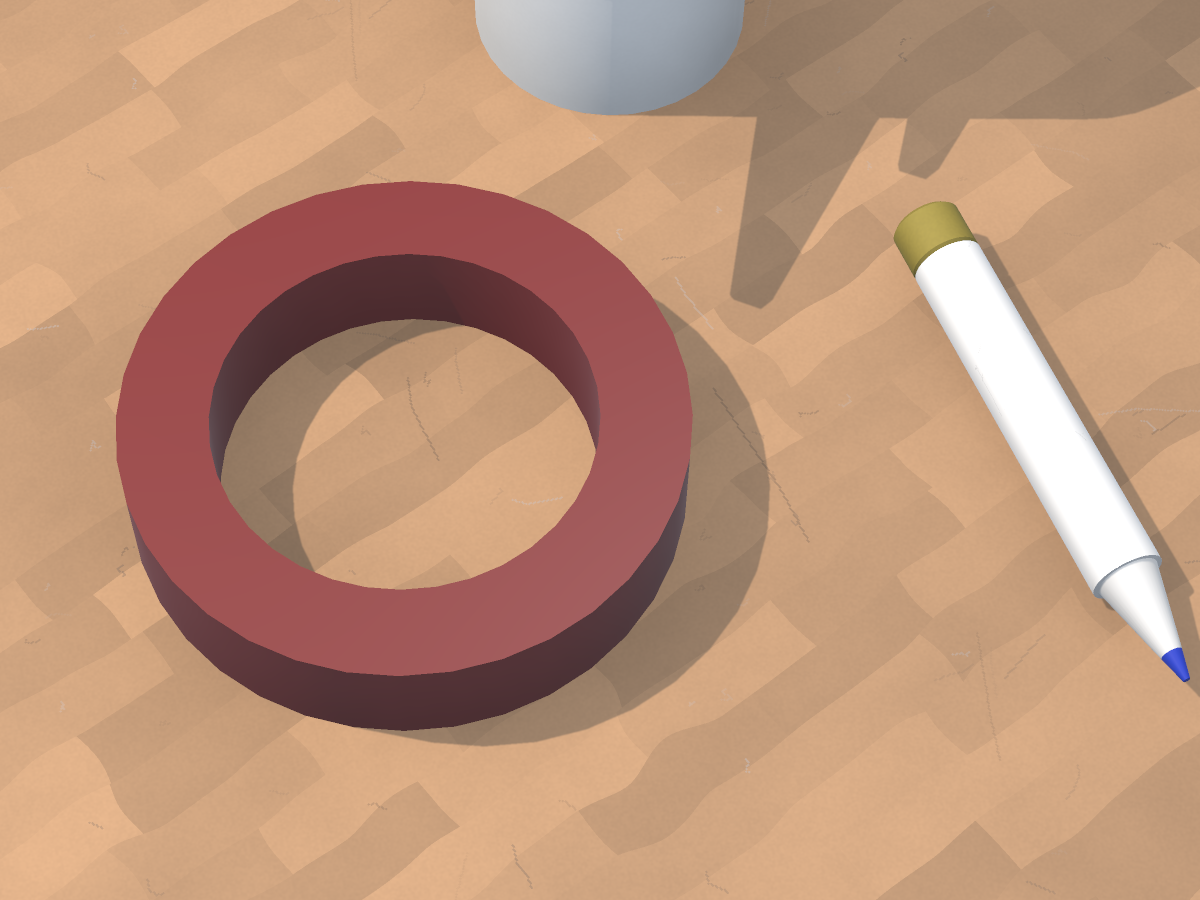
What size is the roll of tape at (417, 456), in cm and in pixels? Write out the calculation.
Actual size ≈ 11.1 cm
Edges: (116, 435), (688, 475)
Size in pixels = √((688 − 116)² + (475 − 435)²) = 573 px
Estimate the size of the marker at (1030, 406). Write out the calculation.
Actual size ≈ 11.5 cm
Edges: (917, 208), (1186, 680)
Size in pixels = √((1186 − 917)² + (680 − 208)²) = 543 px
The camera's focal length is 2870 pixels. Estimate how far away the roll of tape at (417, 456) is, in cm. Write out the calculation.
Distance = focal length × actual size ÷ size in pixels = 2870 × 11.1 ÷ 573 = 55.6 cm
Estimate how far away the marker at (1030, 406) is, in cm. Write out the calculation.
Distance = focal length × actual size ÷ size in pixels = 2870 × 11.5 ÷ 543 = 60.8 cm
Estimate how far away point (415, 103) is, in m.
0.63
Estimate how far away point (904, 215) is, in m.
0.61
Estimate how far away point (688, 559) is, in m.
0.57
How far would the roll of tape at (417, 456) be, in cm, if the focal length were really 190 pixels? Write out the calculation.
Distance = focal length × actual size ÷ size in pixels = 190 × 11.1 ÷ 573 = 3.7 cm
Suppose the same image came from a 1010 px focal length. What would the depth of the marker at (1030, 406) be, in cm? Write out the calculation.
Distance = focal length × actual size ÷ size in pixels = 1010 × 11.5 ÷ 543 = 21.4 cm
